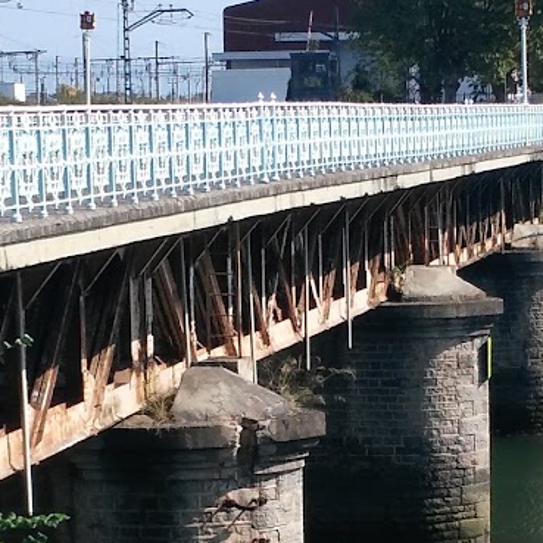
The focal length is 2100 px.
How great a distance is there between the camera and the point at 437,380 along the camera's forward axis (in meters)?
26.2

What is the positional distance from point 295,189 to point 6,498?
16.9 feet

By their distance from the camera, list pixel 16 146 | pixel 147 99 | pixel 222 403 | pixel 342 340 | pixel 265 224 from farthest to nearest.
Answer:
pixel 147 99 → pixel 342 340 → pixel 265 224 → pixel 222 403 → pixel 16 146

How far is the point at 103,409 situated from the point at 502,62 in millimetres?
43925

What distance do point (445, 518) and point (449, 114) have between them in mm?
6544

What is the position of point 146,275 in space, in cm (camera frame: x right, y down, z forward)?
(-100, 4, 1685)

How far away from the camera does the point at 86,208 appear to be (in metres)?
14.9

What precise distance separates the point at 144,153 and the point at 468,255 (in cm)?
1712

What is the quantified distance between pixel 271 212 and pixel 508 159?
46.8ft

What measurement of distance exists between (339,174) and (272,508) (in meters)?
6.26

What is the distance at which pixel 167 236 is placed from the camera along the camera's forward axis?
1624 cm

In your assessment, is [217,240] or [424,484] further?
[424,484]

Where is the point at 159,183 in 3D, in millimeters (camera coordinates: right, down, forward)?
(-885, -697, 16721)

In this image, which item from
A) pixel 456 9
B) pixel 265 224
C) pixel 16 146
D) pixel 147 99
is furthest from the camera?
pixel 456 9

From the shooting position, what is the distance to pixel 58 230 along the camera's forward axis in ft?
45.1

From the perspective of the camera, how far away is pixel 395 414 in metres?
26.2

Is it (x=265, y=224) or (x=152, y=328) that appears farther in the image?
(x=265, y=224)

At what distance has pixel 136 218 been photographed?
15.2 metres

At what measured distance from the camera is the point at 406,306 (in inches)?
1027

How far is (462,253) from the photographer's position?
32.4 m

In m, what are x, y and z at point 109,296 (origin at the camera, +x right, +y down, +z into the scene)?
(-1.26, 0.20, 16.38)

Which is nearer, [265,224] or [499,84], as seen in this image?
[265,224]

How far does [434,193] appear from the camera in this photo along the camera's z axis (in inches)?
1166
